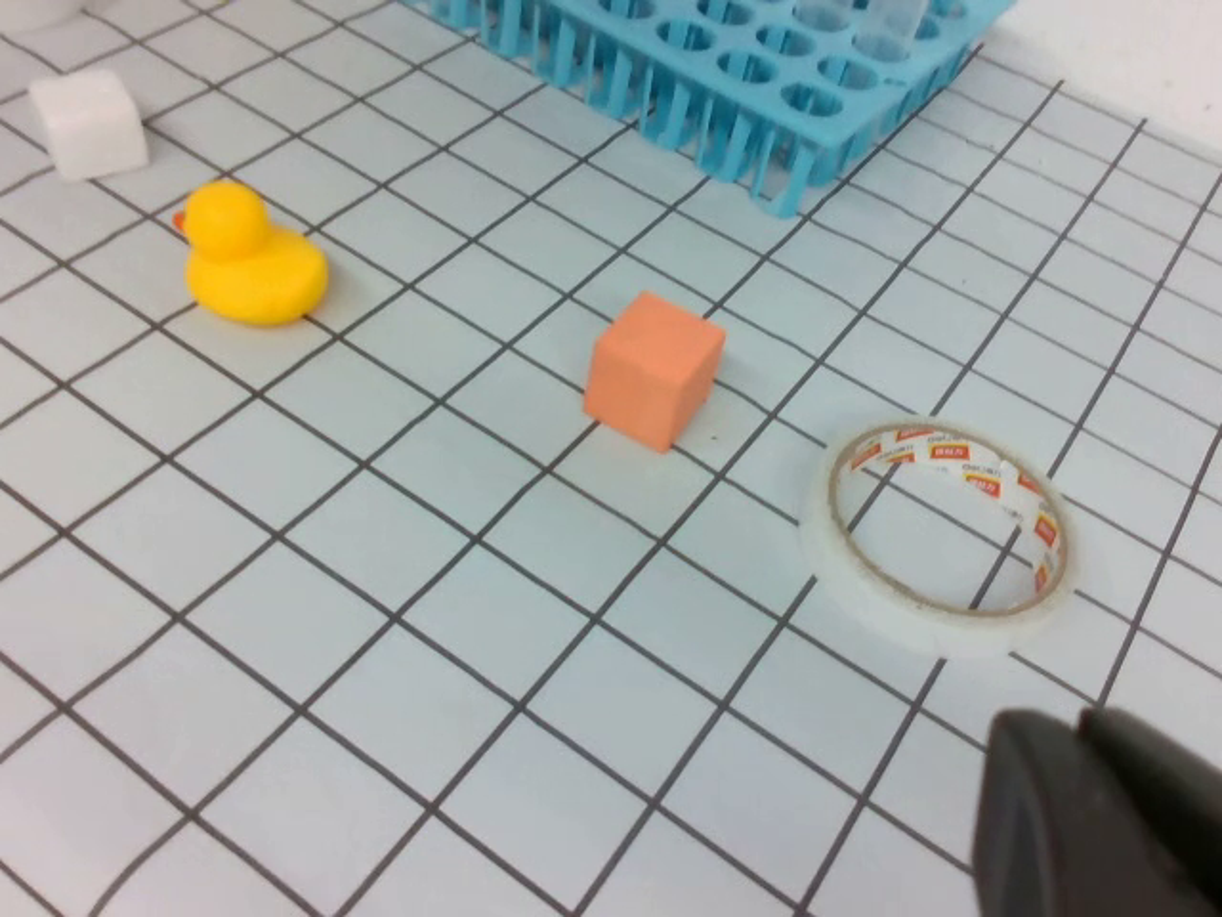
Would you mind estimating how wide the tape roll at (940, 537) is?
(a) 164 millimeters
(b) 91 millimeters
b
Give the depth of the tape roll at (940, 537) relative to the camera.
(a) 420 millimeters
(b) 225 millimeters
a
